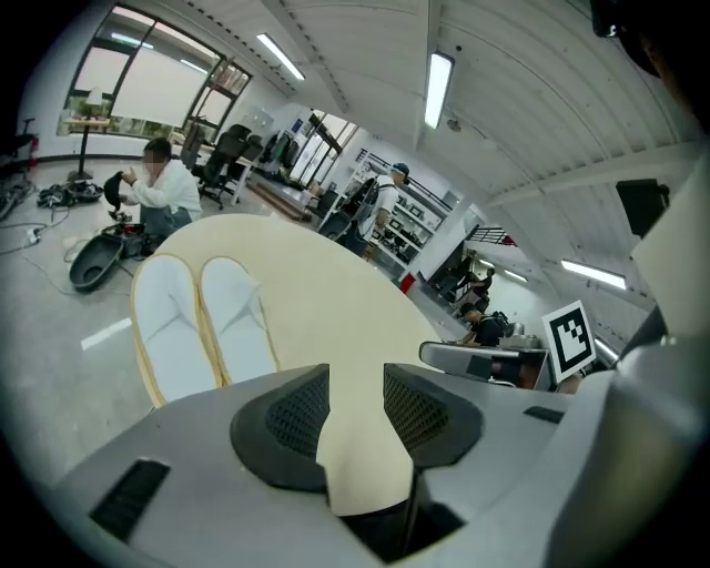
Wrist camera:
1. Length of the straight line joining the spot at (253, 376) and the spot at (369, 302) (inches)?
18.1
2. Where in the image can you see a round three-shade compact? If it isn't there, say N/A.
N/A
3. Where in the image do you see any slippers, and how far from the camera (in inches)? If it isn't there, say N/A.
(233, 315), 9.0 inches
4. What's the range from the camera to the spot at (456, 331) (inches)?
152.6
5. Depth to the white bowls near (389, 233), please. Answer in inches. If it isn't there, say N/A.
N/A
